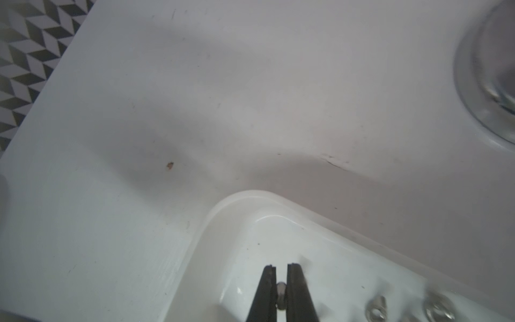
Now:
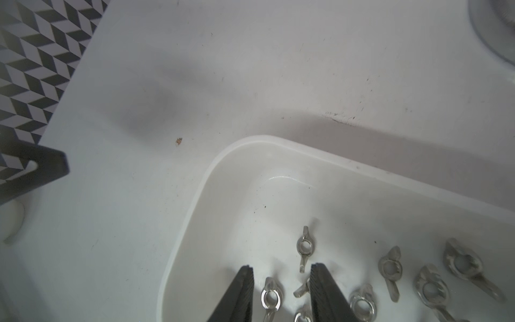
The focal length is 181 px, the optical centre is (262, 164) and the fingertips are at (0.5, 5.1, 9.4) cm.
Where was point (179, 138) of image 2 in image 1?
[170, 163]
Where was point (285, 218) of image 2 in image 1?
[277, 256]
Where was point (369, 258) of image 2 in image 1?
[356, 302]
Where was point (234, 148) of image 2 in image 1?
[230, 202]
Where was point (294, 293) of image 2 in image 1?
out of view
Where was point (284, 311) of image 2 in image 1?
out of view
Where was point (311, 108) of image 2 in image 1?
[307, 148]
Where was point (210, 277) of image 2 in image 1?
[202, 313]
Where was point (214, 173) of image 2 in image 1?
[210, 224]
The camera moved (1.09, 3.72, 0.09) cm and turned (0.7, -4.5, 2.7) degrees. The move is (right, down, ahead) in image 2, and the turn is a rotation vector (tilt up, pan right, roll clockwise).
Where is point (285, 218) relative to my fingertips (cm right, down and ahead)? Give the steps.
Same point in image 1: (277, 256)
Lens distortion: small
Without the rotation = (277, 256) rotated by (-0.7, 4.5, -2.7) degrees = (296, 259)
Disparity in y = 259 - 218 = 41 px
Pixels from centre = 259 - 164 = 95 px
Depth = (focal length × move down - pixels from centre × move ahead) / disparity = (181 × 3.72 - 95 × 0.09) / 41 = (673.32 - 8.55) / 41 = 664.77 / 41 = 16.2 cm
Right of the camera ≈ 2.1 cm
Down from the camera ≈ 4.5 cm
From the fingertips = (right, down, depth) - fingertips = (2.1, 4.5, 16.2) - (0.5, 5.1, 9.4) = (1.6, -0.6, 6.8) cm
Is that point where the fingertips would close? no
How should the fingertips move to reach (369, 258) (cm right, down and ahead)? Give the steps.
Same point in image 1: (356, 302)
Lens distortion: small
Without the rotation = (356, 302) rotated by (-0.7, 4.5, -2.7) degrees = (383, 307)
Disparity in y = 307 - 258 = 49 px
Pixels from centre = 307 - 164 = 143 px
Depth = (focal length × move down - pixels from centre × move ahead) / disparity = (181 × 3.72 - 143 × 0.09) / 49 = (673.32 - 12.87) / 49 = 660.45 / 49 = 13.5 cm
Right of the camera ≈ 8.0 cm
Down from the camera ≈ 6.5 cm
From the fingertips = (right, down, depth) - fingertips = (8.0, 6.5, 13.5) - (0.5, 5.1, 9.4) = (7.5, 1.4, 4.1) cm
Is that point where the fingertips would close? no
